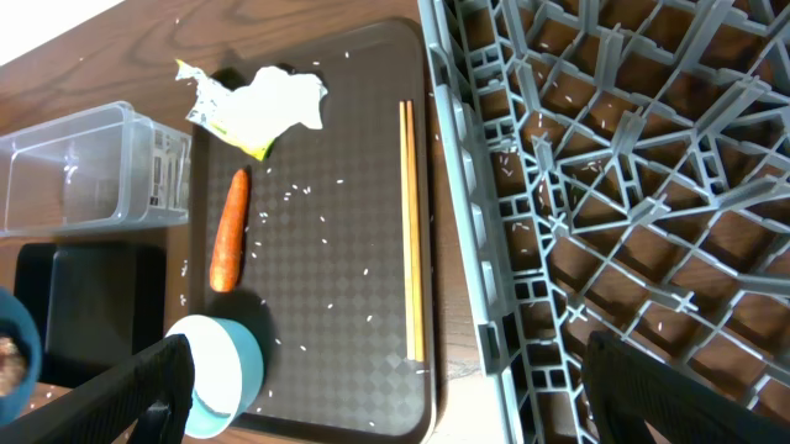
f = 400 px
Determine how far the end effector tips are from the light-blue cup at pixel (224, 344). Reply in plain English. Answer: Around 362 mm, I'd say.
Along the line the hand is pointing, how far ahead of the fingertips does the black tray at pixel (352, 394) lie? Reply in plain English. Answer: Roughly 205 mm.
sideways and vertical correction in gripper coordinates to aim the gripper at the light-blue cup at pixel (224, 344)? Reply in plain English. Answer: The in-plane displacement from the gripper axis to the light-blue cup at pixel (224, 344) amounts to 170 mm to the left and 210 mm down.
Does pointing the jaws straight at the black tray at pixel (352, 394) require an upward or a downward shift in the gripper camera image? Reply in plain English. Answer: Go down to aim at the black tray at pixel (352, 394).
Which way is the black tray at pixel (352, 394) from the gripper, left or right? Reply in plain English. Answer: Pretty sure it's left.
